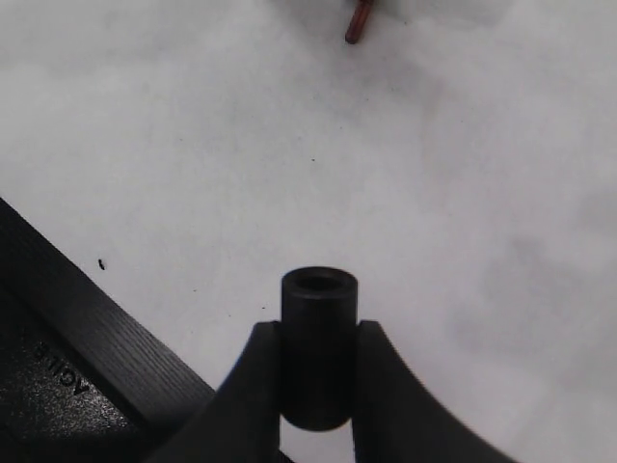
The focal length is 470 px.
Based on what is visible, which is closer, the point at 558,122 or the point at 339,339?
the point at 339,339

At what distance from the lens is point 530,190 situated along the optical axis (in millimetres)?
309

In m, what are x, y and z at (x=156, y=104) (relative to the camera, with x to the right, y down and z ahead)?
(-0.116, -0.078, 0.351)

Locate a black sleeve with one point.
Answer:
(319, 294)

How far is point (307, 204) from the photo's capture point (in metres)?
0.327

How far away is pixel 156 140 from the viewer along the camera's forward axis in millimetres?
347

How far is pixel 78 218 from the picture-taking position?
0.346m

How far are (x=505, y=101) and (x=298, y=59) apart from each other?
14.6 cm

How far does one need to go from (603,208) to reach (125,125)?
0.330 metres

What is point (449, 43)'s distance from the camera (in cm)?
33.0

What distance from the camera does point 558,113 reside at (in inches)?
12.37

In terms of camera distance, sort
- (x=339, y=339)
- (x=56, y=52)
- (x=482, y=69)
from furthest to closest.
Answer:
(x=56, y=52) > (x=482, y=69) > (x=339, y=339)

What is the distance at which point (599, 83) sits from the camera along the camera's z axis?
1.029 feet

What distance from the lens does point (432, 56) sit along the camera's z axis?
33.0 centimetres

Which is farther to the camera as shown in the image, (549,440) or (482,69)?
(482,69)

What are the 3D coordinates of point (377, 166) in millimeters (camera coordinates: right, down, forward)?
(43, -30, 324)

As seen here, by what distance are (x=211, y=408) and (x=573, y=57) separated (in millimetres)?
333

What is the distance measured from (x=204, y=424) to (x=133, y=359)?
27.8 cm
